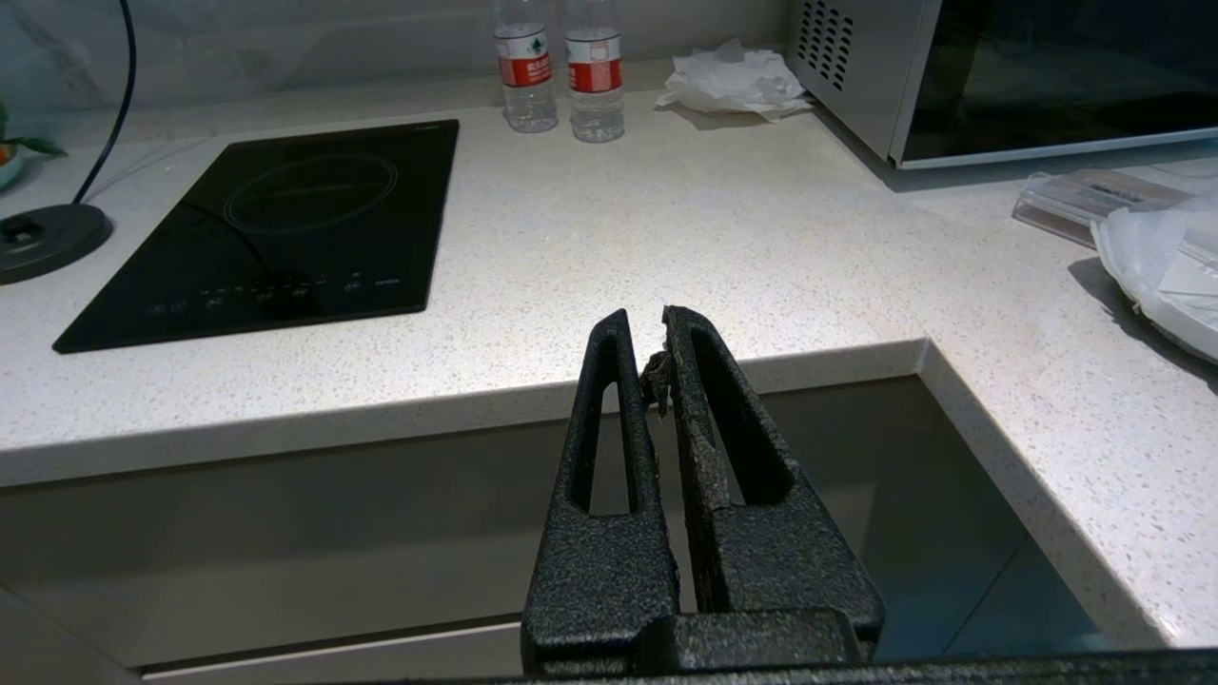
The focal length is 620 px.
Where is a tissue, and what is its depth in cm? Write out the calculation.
Location: (729, 79)
Edges: (675, 69), (802, 87)
Apparent size = sqrt((802 - 675)^2 + (87 - 69)^2) = 128 px
Actual size ≈ 17.1 cm
Depth = focal length * actual size / apparent size = 620 * 17.1 / 128 = 82.8 cm
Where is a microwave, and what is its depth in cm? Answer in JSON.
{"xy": [966, 82], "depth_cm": 55.3}
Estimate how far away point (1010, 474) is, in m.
0.395
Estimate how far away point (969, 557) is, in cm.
65.2
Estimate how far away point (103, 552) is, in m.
0.516
